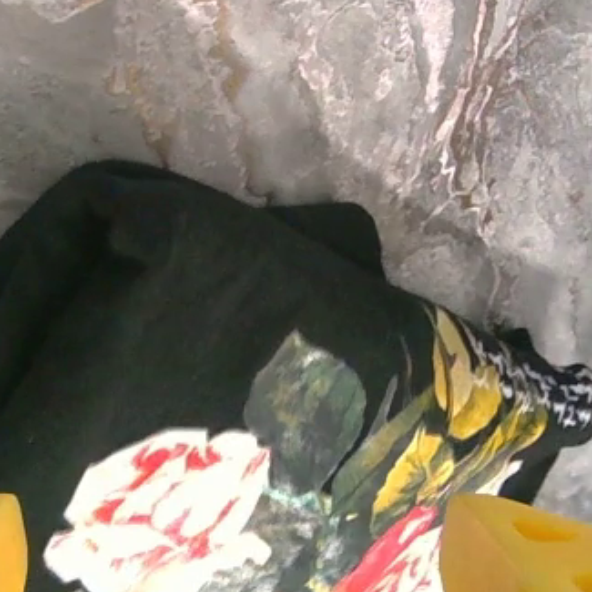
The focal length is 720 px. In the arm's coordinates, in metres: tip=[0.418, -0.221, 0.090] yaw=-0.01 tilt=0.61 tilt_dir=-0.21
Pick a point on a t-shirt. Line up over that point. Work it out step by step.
T-shirt: pixel (232, 428)
Where the gripper would land: (93, 363)
Error right in the picture ≈ 0.027 m
Error up in the picture ≈ -0.027 m
Picture right, in the arm's axes = (cos(yaw), sin(yaw)) = (cos(-0.01), sin(-0.01)) = (1.000, -0.010)
Picture up, in the arm's axes = (-sin(yaw), cos(yaw)) = (0.010, 1.000)
Move = error right × picture right + error up × picture up = 0.027 × (1.000, -0.010) + (-0.027) × (0.010, 1.000) = (0.027, -0.027) m
Goal = tip + move = (0.418, -0.221) + (0.027, -0.027) = (0.445, -0.248) m
Length of the move = √(0.027² + (-0.027)²) = 0.038 m
Lined up already (within 0.02 m)? 0.038 ≥ 0.02, so no
